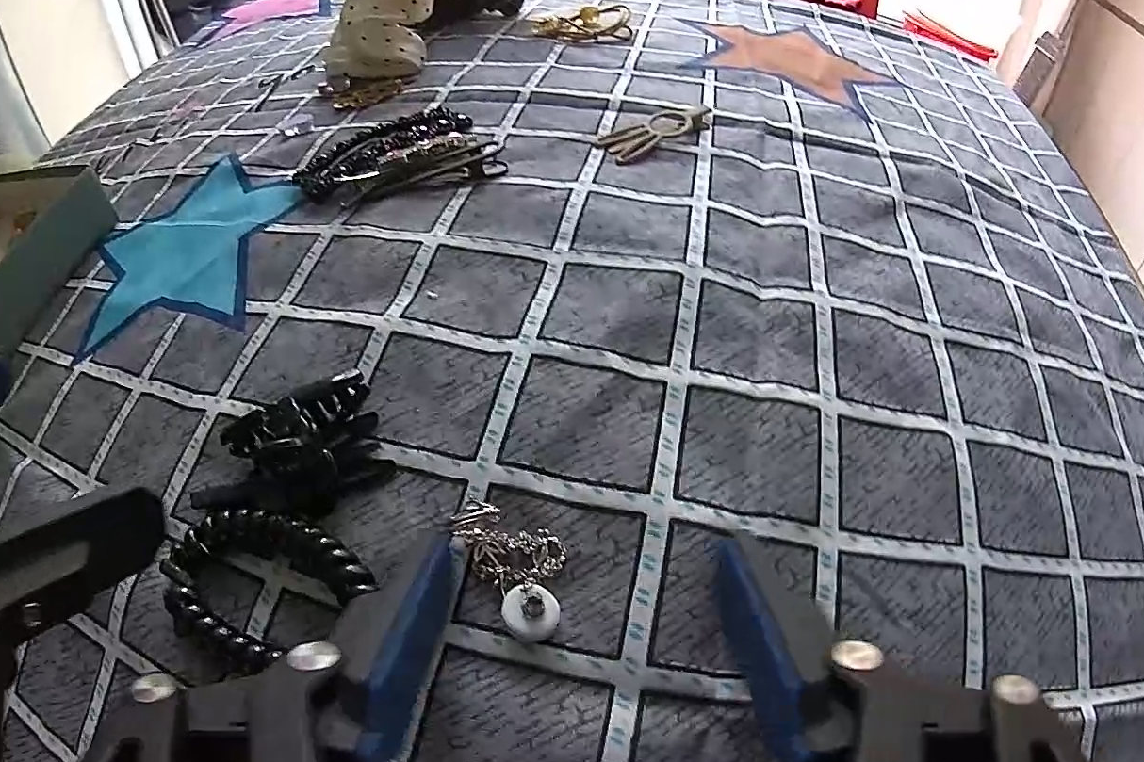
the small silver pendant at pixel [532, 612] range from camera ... 116 mm
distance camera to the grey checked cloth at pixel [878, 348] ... 160 mm
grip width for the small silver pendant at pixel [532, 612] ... 12 mm
